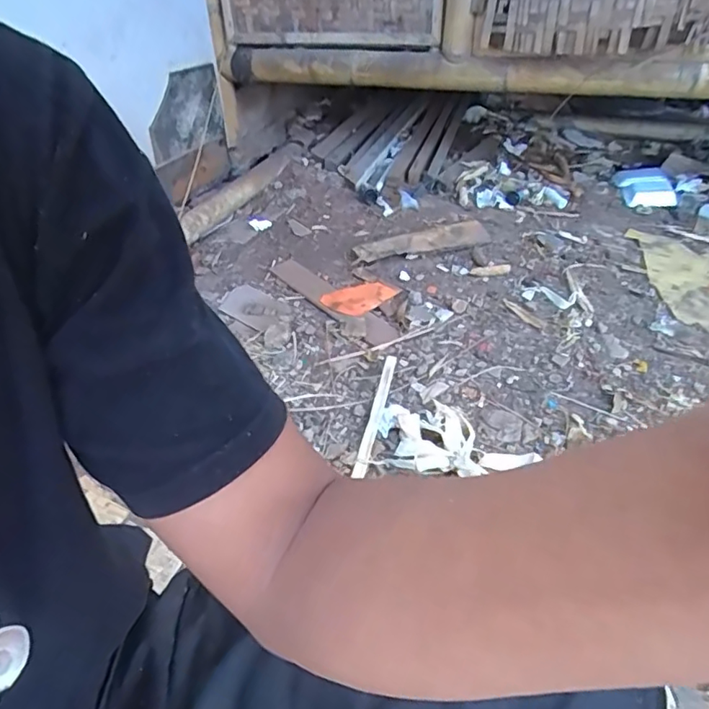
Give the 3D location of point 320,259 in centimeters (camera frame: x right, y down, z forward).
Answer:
(-10.2, -29.0, 168.8)

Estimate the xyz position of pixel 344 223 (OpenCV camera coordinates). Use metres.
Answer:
(-0.036, -0.447, 1.878)

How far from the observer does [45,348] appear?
20.9 centimetres

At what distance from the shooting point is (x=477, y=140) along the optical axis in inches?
91.27

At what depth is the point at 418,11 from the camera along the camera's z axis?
161.7 cm

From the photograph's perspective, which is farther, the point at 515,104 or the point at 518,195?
the point at 515,104

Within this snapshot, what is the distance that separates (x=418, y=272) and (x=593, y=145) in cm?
116.1

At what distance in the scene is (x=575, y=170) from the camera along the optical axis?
2077mm

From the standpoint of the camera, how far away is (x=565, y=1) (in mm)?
1463

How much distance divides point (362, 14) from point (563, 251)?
96.5 cm

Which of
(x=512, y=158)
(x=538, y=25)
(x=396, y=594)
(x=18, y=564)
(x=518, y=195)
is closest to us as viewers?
(x=396, y=594)

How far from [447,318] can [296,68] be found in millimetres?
1042

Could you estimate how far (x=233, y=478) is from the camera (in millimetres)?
225

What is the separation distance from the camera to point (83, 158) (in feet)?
0.683

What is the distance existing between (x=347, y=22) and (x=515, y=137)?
0.867 meters

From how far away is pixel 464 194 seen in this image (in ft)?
6.468

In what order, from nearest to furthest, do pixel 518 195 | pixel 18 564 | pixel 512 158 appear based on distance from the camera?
1. pixel 18 564
2. pixel 518 195
3. pixel 512 158

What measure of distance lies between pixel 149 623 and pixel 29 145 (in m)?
0.322

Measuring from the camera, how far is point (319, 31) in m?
1.746

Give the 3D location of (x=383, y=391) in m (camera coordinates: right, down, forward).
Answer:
(0.067, 0.086, 1.275)

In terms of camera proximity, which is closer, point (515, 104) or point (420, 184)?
point (420, 184)

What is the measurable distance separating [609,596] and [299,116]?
98.61 inches
